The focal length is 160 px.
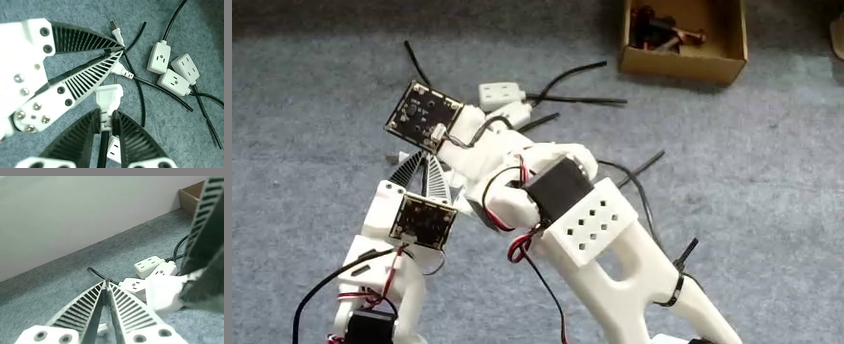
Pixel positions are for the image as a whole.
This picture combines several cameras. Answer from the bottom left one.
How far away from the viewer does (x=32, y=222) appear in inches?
16.51

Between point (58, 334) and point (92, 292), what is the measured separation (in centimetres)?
4.2

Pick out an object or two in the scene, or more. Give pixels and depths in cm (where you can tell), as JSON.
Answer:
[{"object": "black cord", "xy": [95, 273]}, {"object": "pale wall", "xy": [70, 218], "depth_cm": 42.7}]

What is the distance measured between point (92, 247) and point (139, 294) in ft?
0.85

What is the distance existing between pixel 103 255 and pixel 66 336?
339 millimetres

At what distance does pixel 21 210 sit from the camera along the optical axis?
1.310 feet

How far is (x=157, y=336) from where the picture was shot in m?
0.07

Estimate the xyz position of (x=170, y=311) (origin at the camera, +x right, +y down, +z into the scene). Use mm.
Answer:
(30, 26, 82)

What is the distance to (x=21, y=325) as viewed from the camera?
1.017ft

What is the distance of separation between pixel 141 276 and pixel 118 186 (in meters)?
0.25

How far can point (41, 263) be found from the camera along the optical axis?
1.605 feet

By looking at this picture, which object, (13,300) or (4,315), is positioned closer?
(4,315)

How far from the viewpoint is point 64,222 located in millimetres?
431

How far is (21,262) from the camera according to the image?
1.567 feet

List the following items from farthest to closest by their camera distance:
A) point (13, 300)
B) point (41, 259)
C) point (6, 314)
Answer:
1. point (41, 259)
2. point (13, 300)
3. point (6, 314)

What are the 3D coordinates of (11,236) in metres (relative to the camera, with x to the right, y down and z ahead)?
(-0.274, -0.064, 0.431)

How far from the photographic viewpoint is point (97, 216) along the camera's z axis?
1.425 feet

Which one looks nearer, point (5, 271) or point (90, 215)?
point (90, 215)
